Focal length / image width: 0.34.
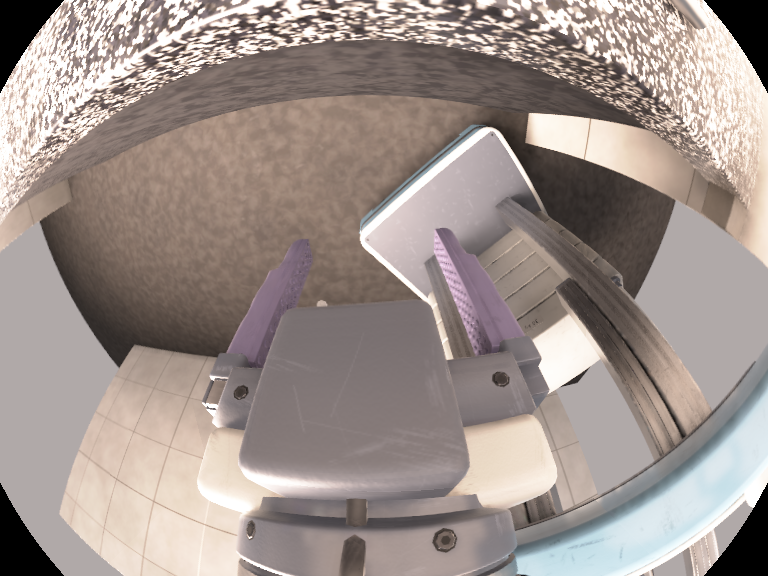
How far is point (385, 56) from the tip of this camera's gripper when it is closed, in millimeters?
302

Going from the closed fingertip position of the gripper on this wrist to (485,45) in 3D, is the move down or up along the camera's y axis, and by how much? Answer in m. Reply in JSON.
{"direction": "up", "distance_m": 0.109}

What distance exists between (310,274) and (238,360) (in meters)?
1.079

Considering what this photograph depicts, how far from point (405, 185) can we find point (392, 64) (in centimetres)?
46.4

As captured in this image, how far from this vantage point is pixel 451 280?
12.8 cm

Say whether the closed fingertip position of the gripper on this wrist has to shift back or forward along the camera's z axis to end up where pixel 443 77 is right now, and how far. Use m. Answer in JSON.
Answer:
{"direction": "forward", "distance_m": 0.193}

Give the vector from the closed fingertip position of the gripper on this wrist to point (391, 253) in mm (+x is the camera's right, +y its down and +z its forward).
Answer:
(32, -82, 659)

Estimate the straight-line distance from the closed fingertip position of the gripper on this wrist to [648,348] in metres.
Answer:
0.417

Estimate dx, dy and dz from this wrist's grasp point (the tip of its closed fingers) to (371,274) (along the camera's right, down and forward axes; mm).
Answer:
(-47, -30, 964)

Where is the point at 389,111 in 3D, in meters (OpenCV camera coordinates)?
(0.019, -0.602, 0.744)

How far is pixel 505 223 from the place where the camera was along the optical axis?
30.32 inches

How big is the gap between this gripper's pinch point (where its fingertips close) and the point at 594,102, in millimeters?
438

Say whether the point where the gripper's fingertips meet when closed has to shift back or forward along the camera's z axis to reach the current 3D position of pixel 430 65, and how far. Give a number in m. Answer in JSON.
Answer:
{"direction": "forward", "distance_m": 0.121}

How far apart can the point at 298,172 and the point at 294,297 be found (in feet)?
2.905

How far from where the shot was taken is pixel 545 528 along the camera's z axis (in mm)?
115

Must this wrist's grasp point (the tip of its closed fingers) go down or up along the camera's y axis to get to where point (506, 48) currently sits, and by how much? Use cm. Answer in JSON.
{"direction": "up", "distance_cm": 10.6}

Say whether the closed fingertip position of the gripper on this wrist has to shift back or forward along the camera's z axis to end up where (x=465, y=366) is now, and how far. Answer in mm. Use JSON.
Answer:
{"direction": "back", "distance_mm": 104}

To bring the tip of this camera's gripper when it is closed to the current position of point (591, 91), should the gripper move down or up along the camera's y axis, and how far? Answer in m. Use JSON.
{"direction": "up", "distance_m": 0.116}

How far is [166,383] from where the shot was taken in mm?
1209

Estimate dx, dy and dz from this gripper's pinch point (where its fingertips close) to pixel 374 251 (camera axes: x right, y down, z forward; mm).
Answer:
(-22, -88, 653)
